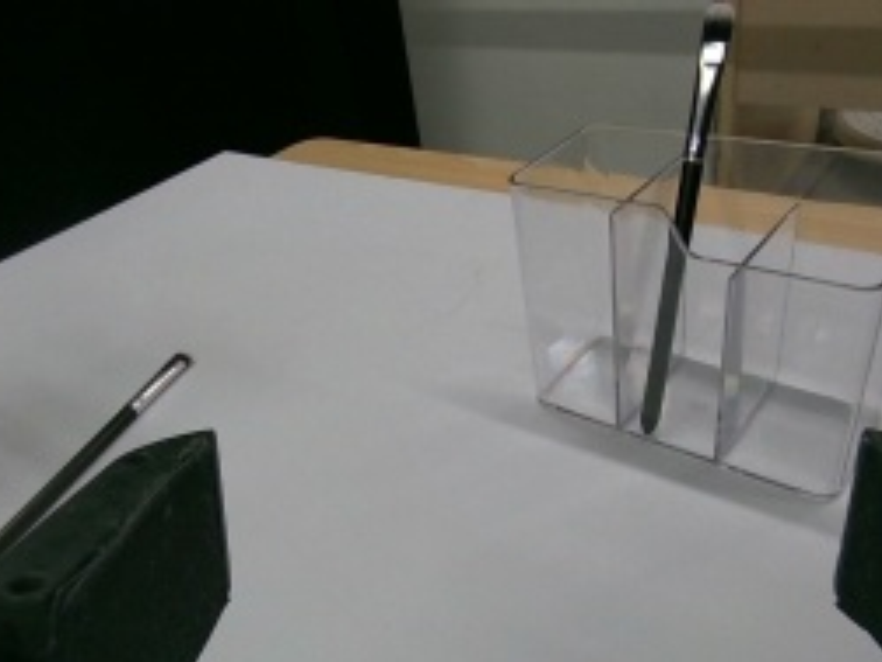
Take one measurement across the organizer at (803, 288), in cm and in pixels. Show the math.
True span ≈ 11.2 cm
Opposite edges: (658, 441), (736, 143)
Span in the image = sqrt((736 - 658)^2 + (441 - 143)^2) = 308 px
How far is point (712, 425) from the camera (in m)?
0.275
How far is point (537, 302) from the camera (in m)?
0.295
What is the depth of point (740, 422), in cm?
26.7
